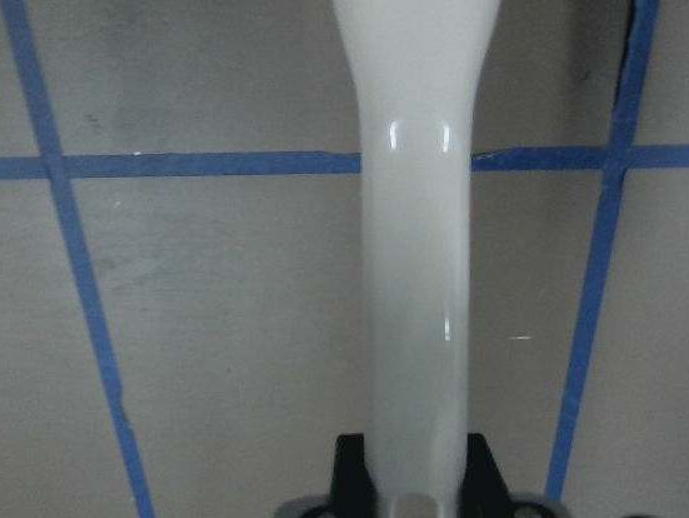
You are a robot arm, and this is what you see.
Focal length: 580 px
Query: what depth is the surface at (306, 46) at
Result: I'd say 223mm.
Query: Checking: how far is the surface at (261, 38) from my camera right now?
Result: The surface at (261, 38) sits about 222mm away.
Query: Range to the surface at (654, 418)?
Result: Looks like 296mm.
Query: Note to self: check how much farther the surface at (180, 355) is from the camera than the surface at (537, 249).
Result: 41mm farther.
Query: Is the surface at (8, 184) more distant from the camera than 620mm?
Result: No.
